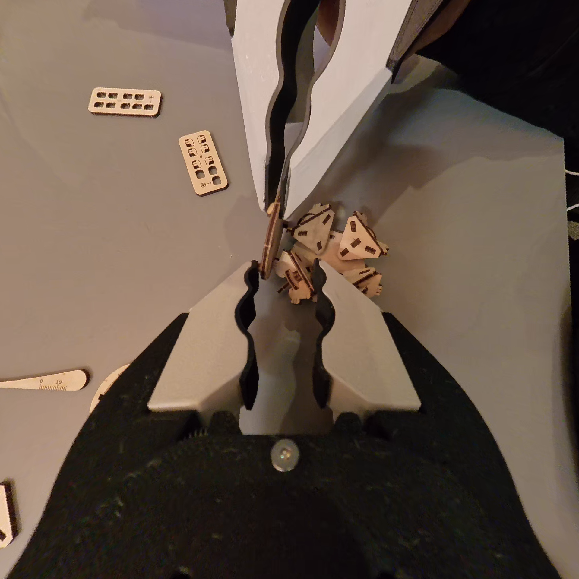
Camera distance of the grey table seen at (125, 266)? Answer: 16.5 centimetres
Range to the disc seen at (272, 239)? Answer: 11.7 centimetres
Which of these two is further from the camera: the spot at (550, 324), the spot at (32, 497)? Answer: the spot at (550, 324)
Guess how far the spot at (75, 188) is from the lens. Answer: 17.8 centimetres
